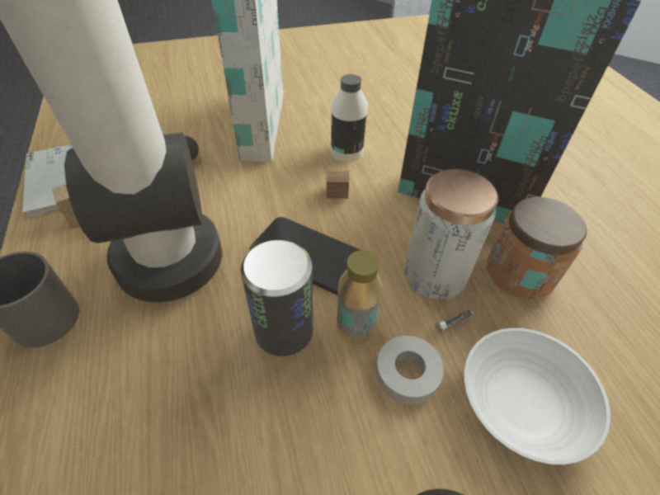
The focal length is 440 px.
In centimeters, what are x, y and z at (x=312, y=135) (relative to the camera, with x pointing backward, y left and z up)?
(-74.6, 3.0, 19.0)

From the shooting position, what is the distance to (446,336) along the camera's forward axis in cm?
49.6

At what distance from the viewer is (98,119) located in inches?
13.77

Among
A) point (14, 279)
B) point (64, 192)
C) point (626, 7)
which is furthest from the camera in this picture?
point (64, 192)

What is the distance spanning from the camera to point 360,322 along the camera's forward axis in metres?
0.452

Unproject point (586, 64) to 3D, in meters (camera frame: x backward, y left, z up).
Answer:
(-0.437, -0.257, 0.182)

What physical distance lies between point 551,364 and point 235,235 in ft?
1.338

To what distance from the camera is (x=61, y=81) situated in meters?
0.321

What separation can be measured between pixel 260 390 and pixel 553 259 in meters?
0.340

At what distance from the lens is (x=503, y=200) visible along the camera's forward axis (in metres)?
0.588

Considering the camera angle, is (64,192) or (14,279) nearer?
(14,279)

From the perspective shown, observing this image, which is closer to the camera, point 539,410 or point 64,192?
point 539,410

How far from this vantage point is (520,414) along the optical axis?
17.14 inches

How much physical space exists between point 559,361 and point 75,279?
564 mm

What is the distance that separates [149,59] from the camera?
0.913 meters

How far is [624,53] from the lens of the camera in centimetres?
230.9

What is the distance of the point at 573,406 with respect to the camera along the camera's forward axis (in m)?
0.435

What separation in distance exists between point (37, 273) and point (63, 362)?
0.106 m

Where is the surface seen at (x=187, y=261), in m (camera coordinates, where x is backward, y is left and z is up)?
(-0.516, 0.168, -0.016)

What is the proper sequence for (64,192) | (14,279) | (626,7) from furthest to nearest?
(64,192), (14,279), (626,7)

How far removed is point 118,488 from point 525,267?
0.461m

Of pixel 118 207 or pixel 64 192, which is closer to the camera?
pixel 118 207

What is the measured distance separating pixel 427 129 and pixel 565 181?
0.891ft
